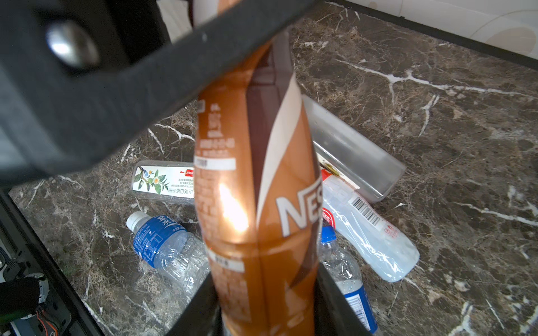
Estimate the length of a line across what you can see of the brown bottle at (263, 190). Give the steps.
Actual size ≈ 4.3 cm
Opposite edges: (196, 206), (320, 178)
Size in pixels = √((320 − 196)² + (206 − 178)²) = 127 px
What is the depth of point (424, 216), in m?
0.263
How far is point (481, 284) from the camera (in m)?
0.235
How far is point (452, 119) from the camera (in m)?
0.282
